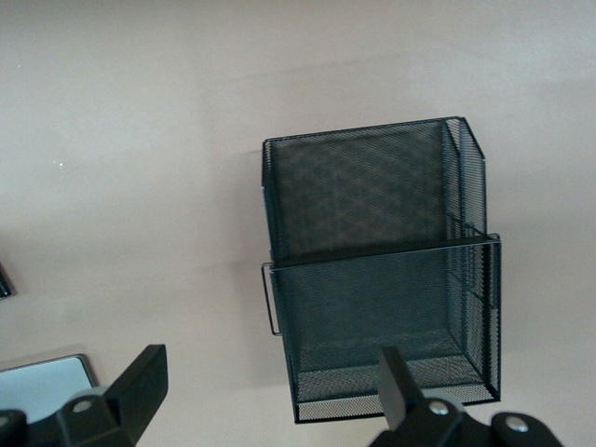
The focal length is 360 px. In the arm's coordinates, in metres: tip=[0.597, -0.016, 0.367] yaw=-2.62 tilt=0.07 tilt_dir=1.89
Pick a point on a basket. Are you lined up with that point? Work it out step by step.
Basket: at (372, 280)
Spot straight below the gripper: (293, 218)
Gap right in the picture ~ 0.117 m
Gap up in the picture ~ -0.097 m
Picture right, in the arm's axes = (cos(yaw), sin(yaw)) = (cos(-2.62), sin(-2.62)) = (-0.867, -0.498)
Picture up, in the arm's axes = (-sin(yaw), cos(yaw)) = (0.498, -0.867)
Move = gap right * picture right + gap up * picture up = 0.117 * (-0.867, -0.498) + (-0.097) * (0.498, -0.867) = (-0.150, 0.026) m
Target = tip + move = (0.597, -0.016) + (-0.150, 0.026) = (0.447, 0.010) m
Length of the move = sqrt((-0.150)**2 + 0.026**2) = 0.152 m
Lined up (within 0.02 m)? 0.152 >= 0.02, so no
